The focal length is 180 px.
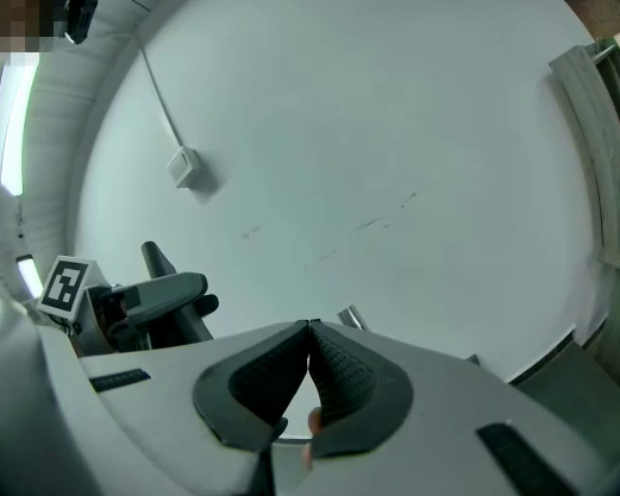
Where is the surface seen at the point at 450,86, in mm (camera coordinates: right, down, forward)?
(330, -364, 251)

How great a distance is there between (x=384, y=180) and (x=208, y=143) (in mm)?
477

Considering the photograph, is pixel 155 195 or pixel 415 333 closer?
pixel 415 333

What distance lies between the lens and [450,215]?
341mm

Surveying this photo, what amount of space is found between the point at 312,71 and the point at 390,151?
27.3 centimetres

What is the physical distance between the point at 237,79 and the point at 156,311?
1.848 feet

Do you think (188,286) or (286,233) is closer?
(188,286)

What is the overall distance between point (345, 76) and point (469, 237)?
0.477 metres

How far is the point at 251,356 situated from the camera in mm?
67

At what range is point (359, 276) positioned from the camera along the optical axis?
1.394 feet

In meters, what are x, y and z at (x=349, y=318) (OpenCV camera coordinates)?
(0.062, 0.113, 0.278)

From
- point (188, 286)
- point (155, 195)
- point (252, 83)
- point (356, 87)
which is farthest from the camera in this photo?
point (155, 195)

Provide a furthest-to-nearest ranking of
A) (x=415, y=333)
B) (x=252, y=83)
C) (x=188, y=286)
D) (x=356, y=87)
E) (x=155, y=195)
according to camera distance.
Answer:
1. (x=155, y=195)
2. (x=415, y=333)
3. (x=252, y=83)
4. (x=356, y=87)
5. (x=188, y=286)

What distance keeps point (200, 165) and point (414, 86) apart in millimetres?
593

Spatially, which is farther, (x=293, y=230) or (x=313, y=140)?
(x=293, y=230)

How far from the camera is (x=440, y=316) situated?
0.406 metres

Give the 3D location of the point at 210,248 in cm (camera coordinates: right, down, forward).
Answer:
(-30.0, 0.5, 50.1)

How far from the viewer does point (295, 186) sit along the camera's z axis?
400 millimetres

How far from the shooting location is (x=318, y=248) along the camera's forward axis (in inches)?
16.90

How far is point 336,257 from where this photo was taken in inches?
16.75

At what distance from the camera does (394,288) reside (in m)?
0.414

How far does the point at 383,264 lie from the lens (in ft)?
1.329

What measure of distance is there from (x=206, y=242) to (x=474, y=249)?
72.4cm
